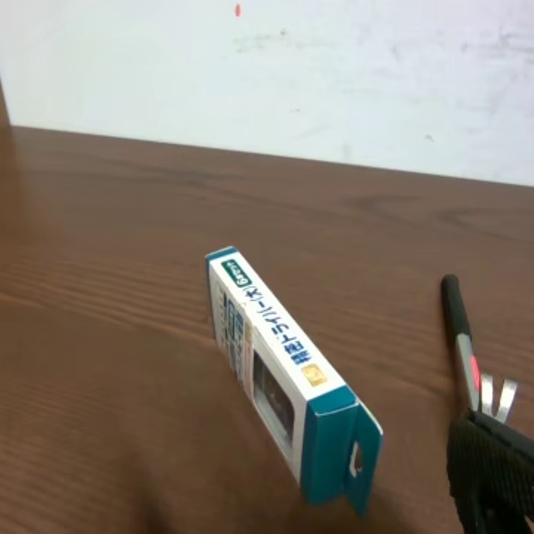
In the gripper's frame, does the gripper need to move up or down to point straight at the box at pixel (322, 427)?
down
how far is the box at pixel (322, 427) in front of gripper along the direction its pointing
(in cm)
8.6
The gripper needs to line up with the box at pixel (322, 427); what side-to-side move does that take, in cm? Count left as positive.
-5.0
